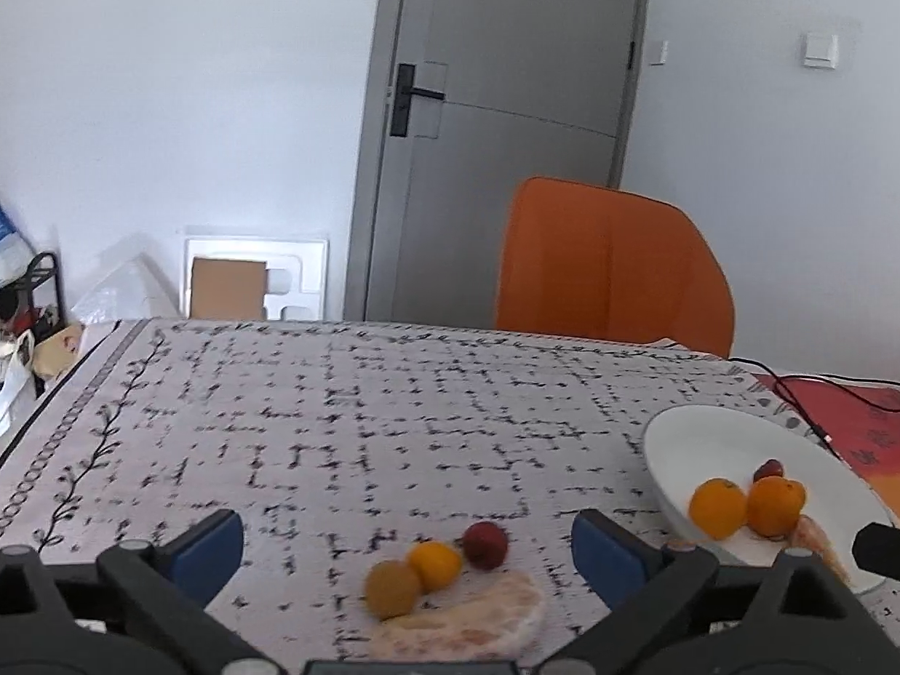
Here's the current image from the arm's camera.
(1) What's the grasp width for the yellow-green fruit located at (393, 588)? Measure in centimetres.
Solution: 2.5 centimetres
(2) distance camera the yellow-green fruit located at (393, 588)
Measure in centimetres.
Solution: 22.3 centimetres
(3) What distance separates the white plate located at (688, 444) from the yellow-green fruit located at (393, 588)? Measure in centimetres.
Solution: 24.6 centimetres
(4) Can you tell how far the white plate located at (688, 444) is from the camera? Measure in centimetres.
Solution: 35.0 centimetres
